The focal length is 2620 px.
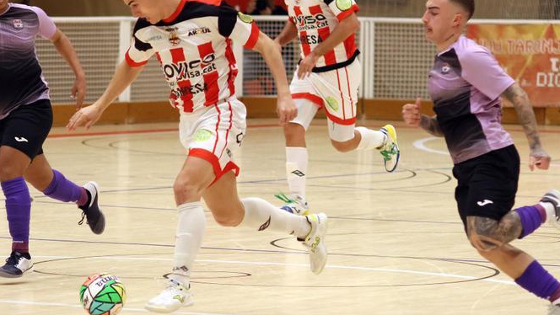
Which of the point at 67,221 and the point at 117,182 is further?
the point at 117,182

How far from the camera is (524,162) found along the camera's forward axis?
29.3 metres

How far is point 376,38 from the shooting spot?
39.8 metres

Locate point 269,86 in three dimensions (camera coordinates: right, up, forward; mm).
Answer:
(-164, 1112, 40876)

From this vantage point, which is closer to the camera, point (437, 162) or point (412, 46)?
point (437, 162)

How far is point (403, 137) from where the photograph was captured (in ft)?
116

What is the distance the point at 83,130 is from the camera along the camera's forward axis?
36023 mm

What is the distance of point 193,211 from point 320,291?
65.6 inches

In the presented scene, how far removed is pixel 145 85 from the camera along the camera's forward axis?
3909 centimetres

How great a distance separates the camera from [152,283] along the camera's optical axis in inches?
580

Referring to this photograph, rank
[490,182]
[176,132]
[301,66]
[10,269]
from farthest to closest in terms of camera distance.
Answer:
[176,132]
[301,66]
[10,269]
[490,182]

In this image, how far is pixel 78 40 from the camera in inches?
1454

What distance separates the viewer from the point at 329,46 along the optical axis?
19.3 m

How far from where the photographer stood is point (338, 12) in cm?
1944

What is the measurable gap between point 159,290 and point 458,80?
2.60 meters

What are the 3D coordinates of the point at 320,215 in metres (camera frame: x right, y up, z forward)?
(0.24, -0.34, 15.38)

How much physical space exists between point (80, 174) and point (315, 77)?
635 centimetres

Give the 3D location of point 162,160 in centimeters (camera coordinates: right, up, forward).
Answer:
(-131, -3, 2918)

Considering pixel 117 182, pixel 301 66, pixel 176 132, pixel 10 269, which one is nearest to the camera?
pixel 10 269

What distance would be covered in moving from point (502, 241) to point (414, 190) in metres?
11.7

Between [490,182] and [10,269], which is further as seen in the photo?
[10,269]

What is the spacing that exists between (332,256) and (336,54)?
3.70 meters

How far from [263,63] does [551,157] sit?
36.6 feet
